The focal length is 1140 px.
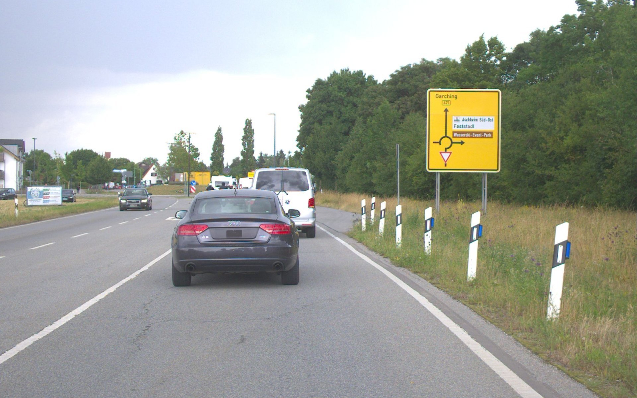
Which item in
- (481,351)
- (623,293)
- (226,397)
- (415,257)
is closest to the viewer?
(226,397)

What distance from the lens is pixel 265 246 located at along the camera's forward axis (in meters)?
15.5

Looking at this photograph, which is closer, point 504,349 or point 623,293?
point 504,349

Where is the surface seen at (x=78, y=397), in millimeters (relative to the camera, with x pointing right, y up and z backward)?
(-1661, -1409, -7950)

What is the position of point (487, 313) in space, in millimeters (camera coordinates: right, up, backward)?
(1940, -1336, -12876)

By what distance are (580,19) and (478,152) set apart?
4025cm

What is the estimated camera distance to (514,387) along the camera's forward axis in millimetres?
8432

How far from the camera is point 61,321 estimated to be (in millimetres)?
12493

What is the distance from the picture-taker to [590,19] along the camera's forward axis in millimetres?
78142

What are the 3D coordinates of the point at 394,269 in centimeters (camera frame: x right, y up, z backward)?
(135, -127, -1963)

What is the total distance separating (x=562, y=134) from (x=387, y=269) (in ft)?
99.8

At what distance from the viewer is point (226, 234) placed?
51.0ft

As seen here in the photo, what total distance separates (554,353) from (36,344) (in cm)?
473

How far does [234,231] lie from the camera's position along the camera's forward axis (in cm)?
1531

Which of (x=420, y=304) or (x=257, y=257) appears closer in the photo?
(x=420, y=304)

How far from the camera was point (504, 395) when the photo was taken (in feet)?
26.8

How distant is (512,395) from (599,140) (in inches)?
1459

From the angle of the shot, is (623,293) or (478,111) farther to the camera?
(478,111)

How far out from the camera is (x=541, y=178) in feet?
166

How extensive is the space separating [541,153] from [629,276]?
112 ft

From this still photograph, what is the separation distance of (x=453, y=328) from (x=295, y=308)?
2.38 metres

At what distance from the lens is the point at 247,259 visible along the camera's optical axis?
50.2 feet

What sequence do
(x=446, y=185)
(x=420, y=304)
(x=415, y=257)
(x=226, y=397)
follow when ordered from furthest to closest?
(x=446, y=185) > (x=415, y=257) > (x=420, y=304) > (x=226, y=397)
